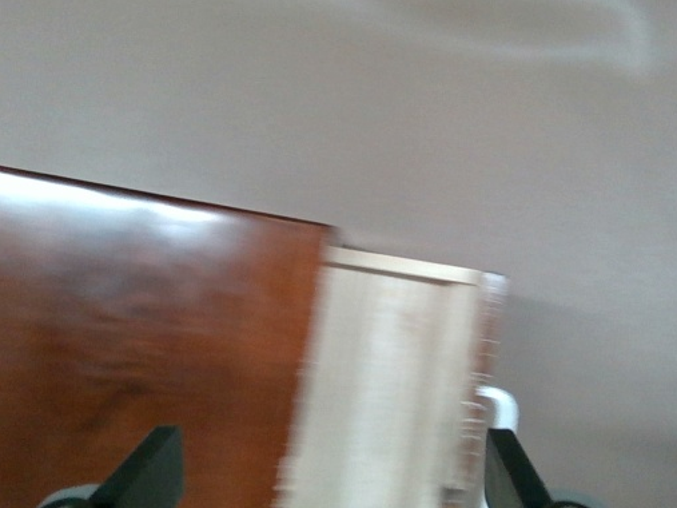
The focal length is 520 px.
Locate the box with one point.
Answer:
(110,362)

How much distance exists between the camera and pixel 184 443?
12.21 inches

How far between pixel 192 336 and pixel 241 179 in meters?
0.251

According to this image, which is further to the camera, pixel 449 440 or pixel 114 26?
pixel 114 26

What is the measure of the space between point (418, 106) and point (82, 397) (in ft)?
1.281

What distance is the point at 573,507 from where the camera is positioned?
4.06 inches

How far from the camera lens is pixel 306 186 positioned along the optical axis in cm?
52.5

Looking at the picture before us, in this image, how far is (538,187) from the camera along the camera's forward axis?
20.08 inches

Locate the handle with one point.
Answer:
(509, 413)

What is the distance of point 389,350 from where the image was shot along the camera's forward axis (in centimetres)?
38.7

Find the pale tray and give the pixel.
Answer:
(389, 403)

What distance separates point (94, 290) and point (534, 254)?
393 mm

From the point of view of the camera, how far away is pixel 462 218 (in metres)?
0.514

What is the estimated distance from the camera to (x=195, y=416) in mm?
310

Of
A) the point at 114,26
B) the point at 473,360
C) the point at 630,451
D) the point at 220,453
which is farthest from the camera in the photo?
the point at 114,26

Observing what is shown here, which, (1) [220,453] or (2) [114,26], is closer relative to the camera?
(1) [220,453]

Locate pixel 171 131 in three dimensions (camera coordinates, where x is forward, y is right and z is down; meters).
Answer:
(0.537, -0.170, -0.125)

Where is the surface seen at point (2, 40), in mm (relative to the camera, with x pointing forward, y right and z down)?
(555, -348, -221)

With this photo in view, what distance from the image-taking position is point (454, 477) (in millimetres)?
361

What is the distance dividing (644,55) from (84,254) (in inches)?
21.23
